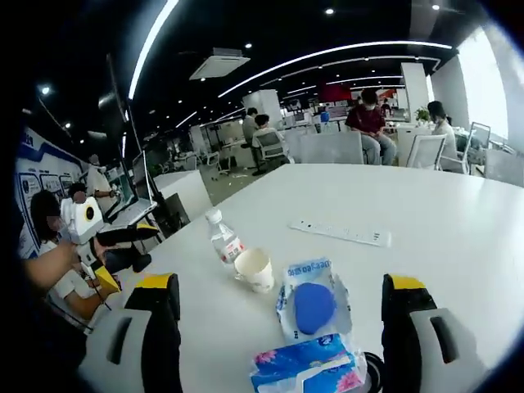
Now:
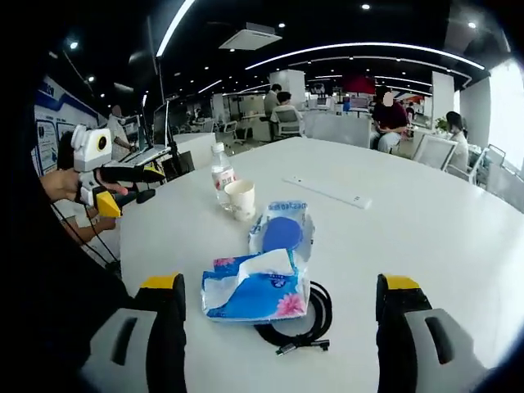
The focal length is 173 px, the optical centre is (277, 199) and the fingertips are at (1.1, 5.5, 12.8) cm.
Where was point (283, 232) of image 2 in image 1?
[315, 303]
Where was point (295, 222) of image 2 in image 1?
[323, 287]
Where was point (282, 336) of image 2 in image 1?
out of view
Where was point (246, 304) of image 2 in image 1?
out of view
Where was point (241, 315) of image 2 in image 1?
out of view
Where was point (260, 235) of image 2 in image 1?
[290, 310]
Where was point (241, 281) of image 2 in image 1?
[301, 383]
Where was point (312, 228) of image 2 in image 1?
[344, 290]
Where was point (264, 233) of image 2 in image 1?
[294, 308]
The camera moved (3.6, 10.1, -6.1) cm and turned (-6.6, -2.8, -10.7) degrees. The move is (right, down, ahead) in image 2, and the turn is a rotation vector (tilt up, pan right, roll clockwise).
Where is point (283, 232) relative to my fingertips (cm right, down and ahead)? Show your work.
In image 1: (315, 303)
Lens distortion: too large to triangulate
Depth ≈ 34.8 cm
Right of the camera ≈ 1.3 cm
Down from the camera ≈ 6.8 cm
From the fingertips = (right, down, depth) - fingertips = (1.3, 6.8, 34.8) - (1.1, 5.5, 12.8) = (0.2, 1.3, 22.0) cm
Between the fingers? no
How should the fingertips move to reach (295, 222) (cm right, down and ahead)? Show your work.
In image 1: (323, 287)
Lens distortion: too large to triangulate
Depth ≈ 36.9 cm
Right of the camera = (x - centre x) * depth / focal length = (295 - 277) * 36.9 / 173 = 3.8 cm
Down from the camera = (y - centre y) * depth / focal length = (222 - 199) * 36.9 / 173 = 4.9 cm
From the fingertips = (right, down, depth) - fingertips = (3.8, 4.9, 36.9) - (1.1, 5.5, 12.8) = (2.7, -0.6, 24.1) cm
Between the fingers? no
